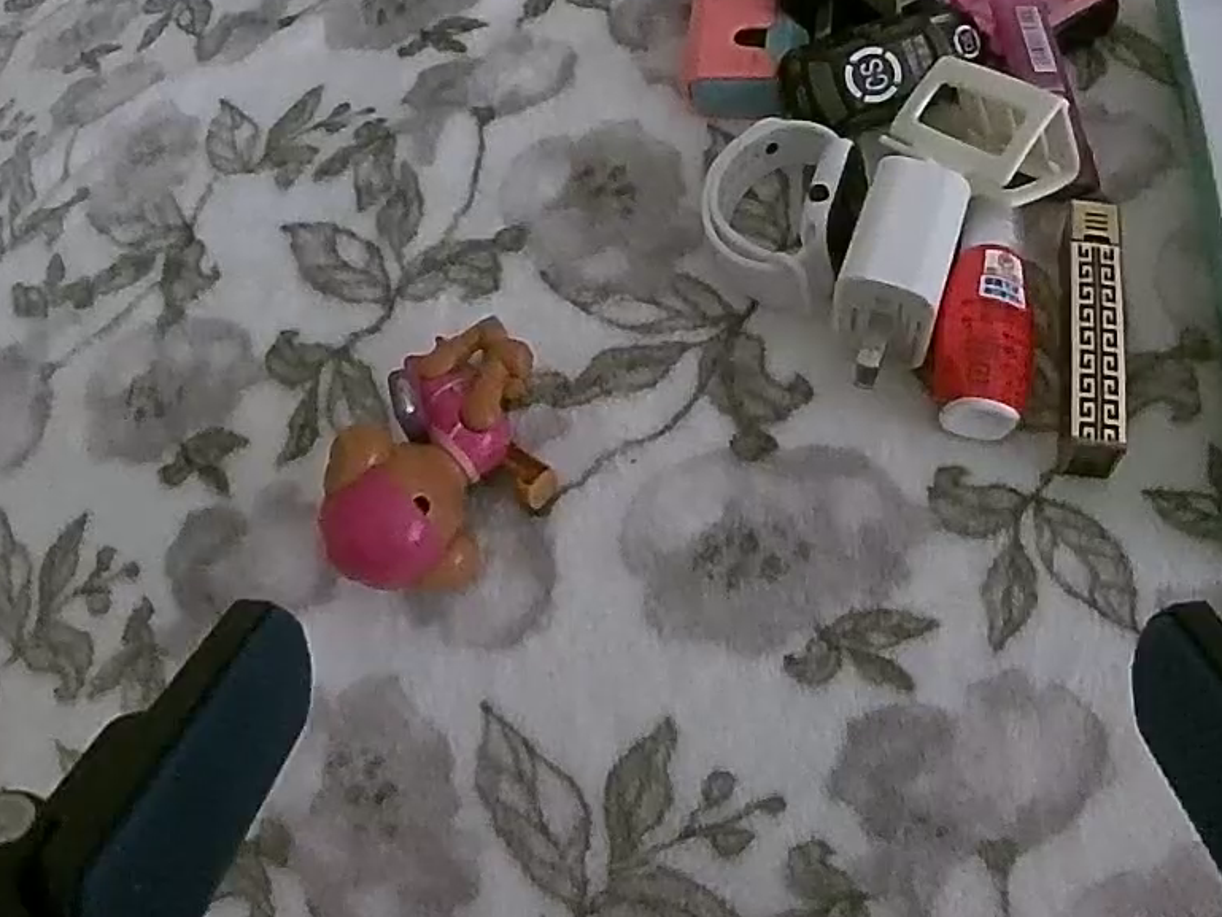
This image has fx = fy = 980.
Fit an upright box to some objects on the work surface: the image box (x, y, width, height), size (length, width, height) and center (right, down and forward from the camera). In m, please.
1. pink brown toy doll: [319, 318, 240, 272]; [0.079, 0.049, 0.035]; [-0.041, 0.002, 0.261] m
2. black gold patterned box: [1057, 199, 70, 279]; [0.080, 0.017, 0.019]; [0.132, -0.031, 0.247] m

